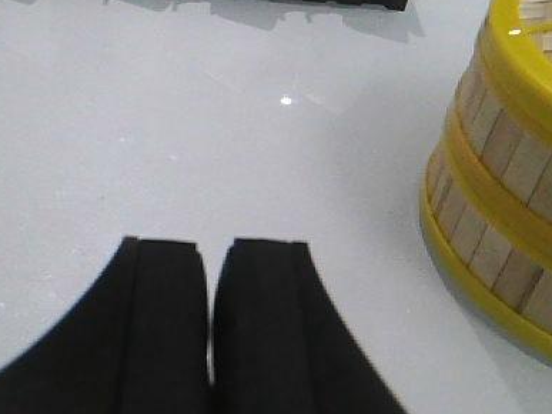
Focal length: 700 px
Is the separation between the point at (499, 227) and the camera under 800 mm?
Yes
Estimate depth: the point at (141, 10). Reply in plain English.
The point at (141, 10) sits about 595 mm away.
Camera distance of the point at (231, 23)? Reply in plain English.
It's 598 mm away.
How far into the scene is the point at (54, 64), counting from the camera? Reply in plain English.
520 mm or so.
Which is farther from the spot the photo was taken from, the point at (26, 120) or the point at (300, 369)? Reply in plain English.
The point at (26, 120) is the more distant one.
